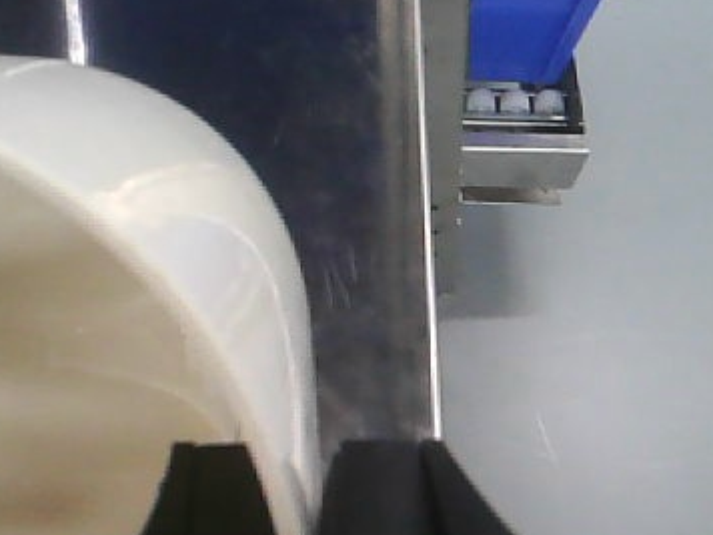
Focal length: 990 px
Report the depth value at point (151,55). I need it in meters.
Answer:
It's roughly 0.307 meters from the lens.
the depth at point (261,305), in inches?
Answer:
Roughly 4.3 inches.
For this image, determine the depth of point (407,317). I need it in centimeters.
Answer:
Roughly 26.3 centimeters from the viewpoint.
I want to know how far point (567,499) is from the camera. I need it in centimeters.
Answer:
Its depth is about 104.9 centimeters.
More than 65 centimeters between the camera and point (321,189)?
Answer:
no
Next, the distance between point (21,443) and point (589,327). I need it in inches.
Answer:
Approximately 40.4 inches.
